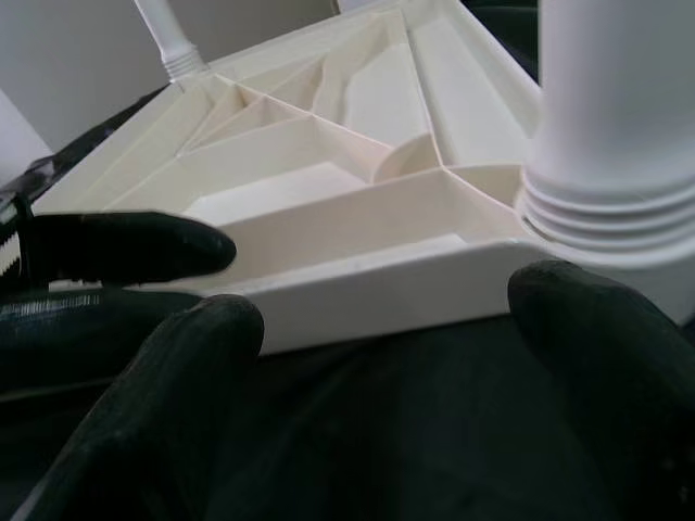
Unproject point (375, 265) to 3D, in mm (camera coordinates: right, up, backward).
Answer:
(10, -4, -155)

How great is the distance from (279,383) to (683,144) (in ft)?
0.502

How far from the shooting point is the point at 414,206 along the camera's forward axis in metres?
0.200

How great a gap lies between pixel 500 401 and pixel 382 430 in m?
0.041

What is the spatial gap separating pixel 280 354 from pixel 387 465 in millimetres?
70

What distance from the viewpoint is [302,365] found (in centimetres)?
18.3

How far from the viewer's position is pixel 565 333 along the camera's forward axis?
79 millimetres

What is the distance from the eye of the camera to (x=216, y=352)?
7.7 cm

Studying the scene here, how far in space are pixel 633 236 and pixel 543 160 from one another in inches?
1.24

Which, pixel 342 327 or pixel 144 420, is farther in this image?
pixel 342 327

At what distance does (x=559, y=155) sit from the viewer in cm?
12.0

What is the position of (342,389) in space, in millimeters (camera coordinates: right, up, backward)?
(-2, -51, -169)

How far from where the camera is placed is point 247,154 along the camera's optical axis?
31.1cm

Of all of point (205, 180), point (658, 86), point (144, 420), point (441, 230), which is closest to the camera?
point (144, 420)

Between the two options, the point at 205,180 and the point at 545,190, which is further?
the point at 205,180

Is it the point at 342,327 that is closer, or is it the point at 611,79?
the point at 611,79

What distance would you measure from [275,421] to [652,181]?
0.467 ft

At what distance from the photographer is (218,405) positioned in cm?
7.7

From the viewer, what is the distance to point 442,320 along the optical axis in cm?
17.2

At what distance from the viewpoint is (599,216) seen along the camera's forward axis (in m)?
0.120

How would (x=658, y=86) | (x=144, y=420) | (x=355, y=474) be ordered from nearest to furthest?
(x=144, y=420) < (x=658, y=86) < (x=355, y=474)

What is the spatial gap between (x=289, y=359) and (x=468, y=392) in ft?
0.249

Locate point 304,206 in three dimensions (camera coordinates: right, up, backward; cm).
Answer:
(-2.0, 2.2, -20.4)
